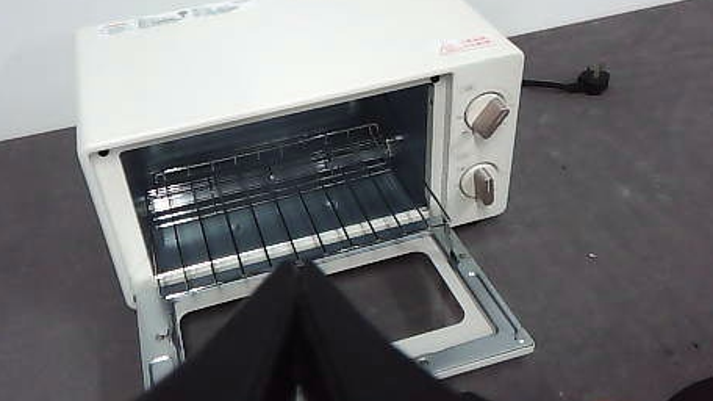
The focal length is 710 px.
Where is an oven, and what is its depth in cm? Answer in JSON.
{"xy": [285, 77], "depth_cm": 57.1}
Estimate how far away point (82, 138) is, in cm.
52.9
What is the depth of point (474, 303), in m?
0.58
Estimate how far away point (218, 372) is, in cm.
8.9
